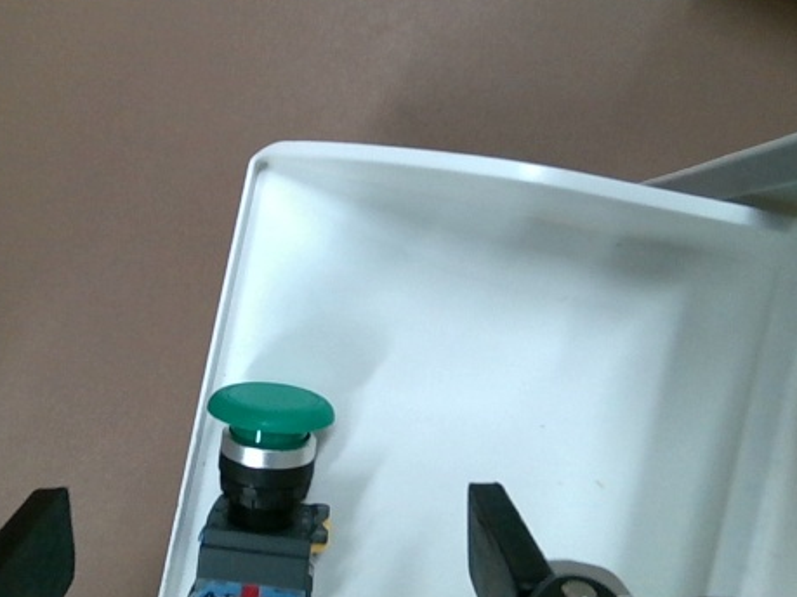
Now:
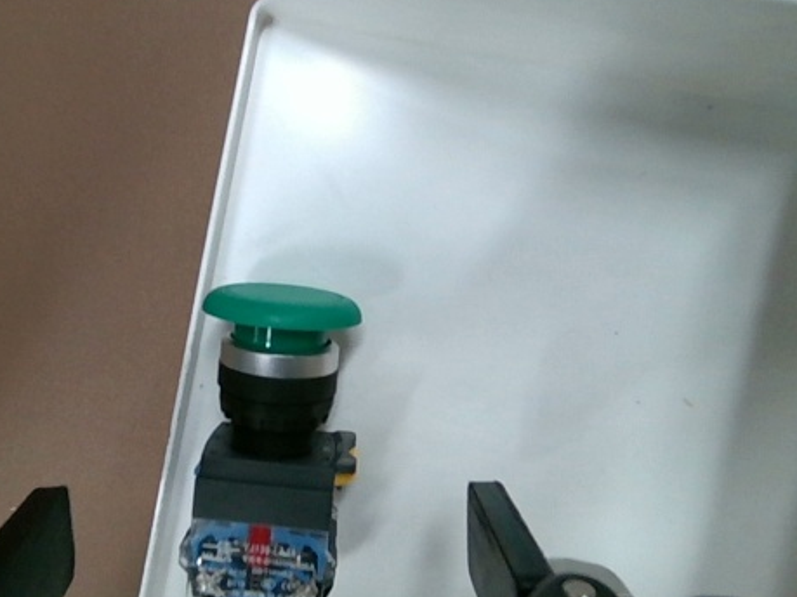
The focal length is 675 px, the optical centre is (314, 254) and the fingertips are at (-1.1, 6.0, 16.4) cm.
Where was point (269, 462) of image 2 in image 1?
[259, 535]
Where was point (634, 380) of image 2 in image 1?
[557, 465]
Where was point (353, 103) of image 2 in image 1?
[331, 238]
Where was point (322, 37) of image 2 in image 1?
[310, 180]
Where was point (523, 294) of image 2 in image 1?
[466, 394]
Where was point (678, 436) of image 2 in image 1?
[591, 511]
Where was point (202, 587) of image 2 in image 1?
out of view
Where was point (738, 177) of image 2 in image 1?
[642, 303]
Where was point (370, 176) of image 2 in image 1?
[344, 297]
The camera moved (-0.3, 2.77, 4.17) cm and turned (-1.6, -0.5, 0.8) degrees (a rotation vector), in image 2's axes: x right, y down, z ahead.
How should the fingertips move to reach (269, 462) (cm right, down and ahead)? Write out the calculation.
Same point in image 1: (259, 535)
Lens distortion: small
Corrected for the turn = (259, 535) rotated by (1.6, 0.5, -0.8) degrees = (269, 514)
Shift in y = 514 − 462 = 52 px
Pixels from centre = 514 − 254 = 260 px
Depth = (focal length × move down − pixels from centre × move ahead) / shift = (675 × 2.77 − 260 × 4.17) / 52 = (1869.75 − 1084.2) / 52 = 785.55 / 52 = 15.1 cm
Right of the camera = (x − centre x) × depth / focal length = (269 − 314) × 15.1 / 675 = -1.0 cm
Down from the camera = (y − centre y) × depth / focal length = (462 − 254) × 15.1 / 675 = 4.7 cm
Offset = (right, down, depth) − fingertips = (-1.0, 4.7, 15.1) − (-1.1, 6.0, 16.4) = (0.1, -1.3, -1.3) cm
Between the fingers? maybe
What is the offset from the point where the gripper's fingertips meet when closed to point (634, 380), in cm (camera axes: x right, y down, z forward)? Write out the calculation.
Same point in image 1: (557, 465)
Lens distortion: small
Corrected for the turn = (557, 465) rotated by (1.6, 0.5, -0.8) degrees = (564, 442)
Shift in x = 564 − 634 = -70 px
Pixels from centre = 564 − 314 = 250 px
Depth = (focal length × move right − pixels from centre × move ahead) / shift = (675 × (-0.3) − 250 × 4.17) / (-70) = (-202.5 − 1042.5) / (-70) = -1245 / (-70) = 17.8 cm
Right of the camera = (x − centre x) × depth / focal length = (634 − 314) × 17.8 / 675 = 8.4 cm
Down from the camera = (y − centre y) × depth / focal length = (380 − 254) × 17.8 / 675 = 3.3 cm
Offset = (right, down, depth) − fingertips = (8.4, 3.3, 17.8) − (-1.1, 6.0, 16.4) = (9.5, -2.7, 1.4) cm
Between the fingers? no
